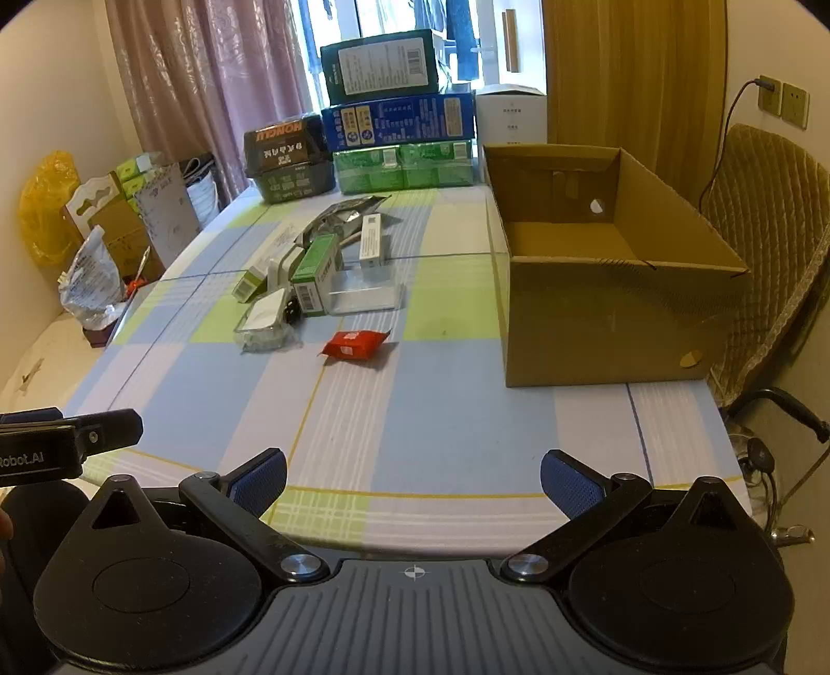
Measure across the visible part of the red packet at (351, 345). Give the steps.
Real span ≈ 5.8 cm
Edges: (324, 345), (381, 345)
Apparent span = 381 - 324 = 57 px
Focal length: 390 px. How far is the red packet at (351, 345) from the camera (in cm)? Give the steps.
Distance from the camera = focal length * real span / apparent span = 390 * 5.8 / 57 = 39.7 cm
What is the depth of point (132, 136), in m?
1.474
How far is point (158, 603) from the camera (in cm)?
4.0
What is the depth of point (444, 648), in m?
0.041
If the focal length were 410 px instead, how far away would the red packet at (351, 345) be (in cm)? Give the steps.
Distance from the camera = focal length * real span / apparent span = 410 * 5.8 / 57 = 41.7 cm
